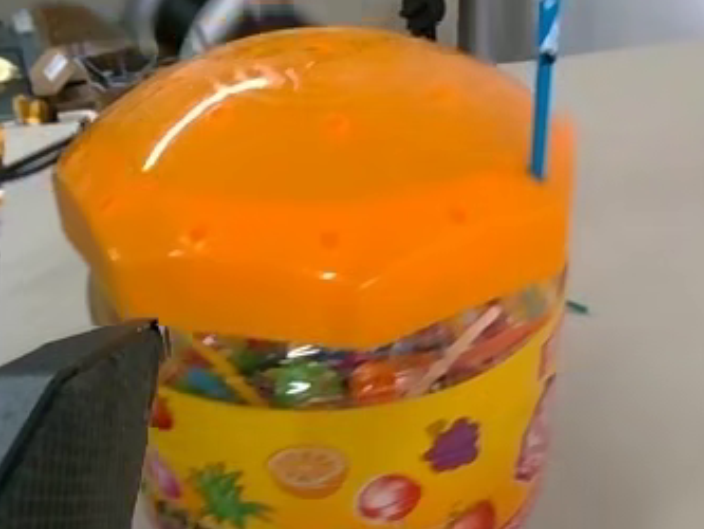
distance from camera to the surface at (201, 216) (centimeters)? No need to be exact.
~19 centimeters.
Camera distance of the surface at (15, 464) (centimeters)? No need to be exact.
~7 centimeters.
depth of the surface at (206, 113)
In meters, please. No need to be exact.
~0.22 meters.
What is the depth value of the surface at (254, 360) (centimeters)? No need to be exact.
~20 centimeters.
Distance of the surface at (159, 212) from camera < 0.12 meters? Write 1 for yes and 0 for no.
0
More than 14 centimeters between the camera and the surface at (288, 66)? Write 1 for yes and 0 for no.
1
